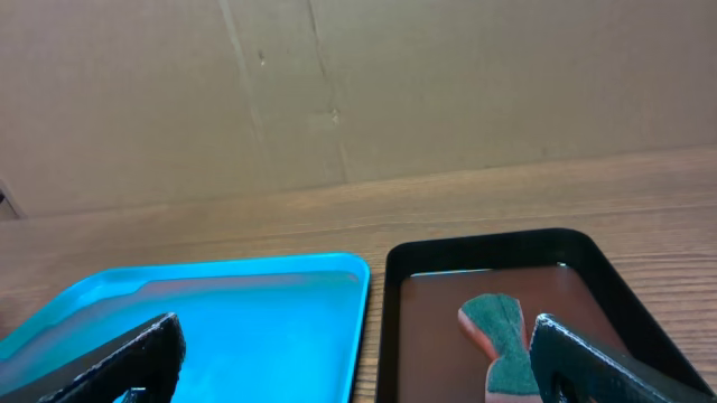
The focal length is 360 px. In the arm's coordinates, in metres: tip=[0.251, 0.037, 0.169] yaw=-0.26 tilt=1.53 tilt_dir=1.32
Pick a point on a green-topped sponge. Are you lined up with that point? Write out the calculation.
Green-topped sponge: pixel (491, 322)
Going straight down, the gripper lands: below the picture
Offset right in the picture ~ 0.076 m
Offset up in the picture ~ 0.138 m
Picture right, in the arm's axes = (cos(yaw), sin(yaw)) = (cos(-0.26), sin(-0.26)) = (0.966, -0.257)
Picture up, in the arm's axes = (-sin(yaw), cos(yaw)) = (0.257, 0.966)
Move = offset right * picture right + offset up * picture up = 0.076 * (0.966, -0.257) + 0.138 * (0.257, 0.966) = (0.109, 0.114) m
Target = tip + move = (0.251, 0.037) + (0.109, 0.114) = (0.360, 0.151) m
Length of the move = sqrt(0.109**2 + 0.114**2) = 0.158 m
Lined up (within 0.02 m)? 0.158 >= 0.02, so no
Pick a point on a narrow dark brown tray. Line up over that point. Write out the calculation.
Narrow dark brown tray: pixel (553, 247)
Going straight down, the gripper lands: below the picture
Offset right in the picture ~ 0.163 m
Offset up in the picture ~ 0.223 m
Picture right, in the arm's axes = (cos(yaw), sin(yaw)) = (cos(-0.26), sin(-0.26)) = (0.966, -0.257)
Picture up, in the arm's axes = (-sin(yaw), cos(yaw)) = (0.257, 0.966)
Move = offset right * picture right + offset up * picture up = 0.163 * (0.966, -0.257) + 0.223 * (0.257, 0.966) = (0.215, 0.174) m
Target = tip + move = (0.251, 0.037) + (0.215, 0.174) = (0.466, 0.211) m
Length of the move = sqrt(0.215**2 + 0.174**2) = 0.277 m
Lined up before the move (within 0.02 m)? 0.277 >= 0.02, so no
